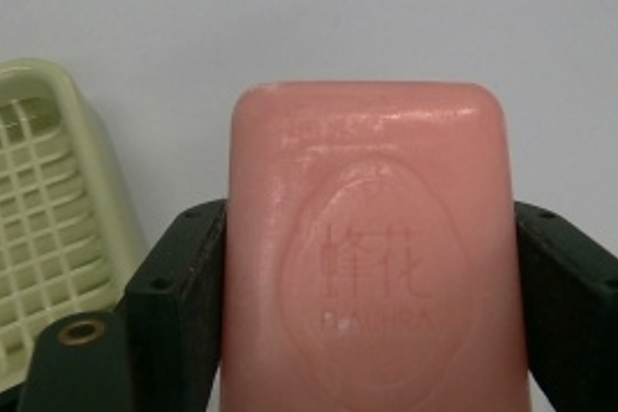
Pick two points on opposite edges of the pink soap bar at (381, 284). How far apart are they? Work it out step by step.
Actual size ≈ 4.9 cm
Endpoints: (225, 284), (517, 284)
Apparent size = 517 − 225 = 292 px
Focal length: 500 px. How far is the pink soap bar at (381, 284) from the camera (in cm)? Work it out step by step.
Distance from the camera = focal length × actual size ÷ apparent size = 500 × 4.9 ÷ 292 = 8.4 cm
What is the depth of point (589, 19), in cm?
25.0
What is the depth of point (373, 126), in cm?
8.6
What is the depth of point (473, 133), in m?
0.087
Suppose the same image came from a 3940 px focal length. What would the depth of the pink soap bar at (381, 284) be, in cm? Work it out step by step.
Distance from the camera = focal length × actual size ÷ apparent size = 3940 × 4.9 ÷ 292 = 66.1 cm
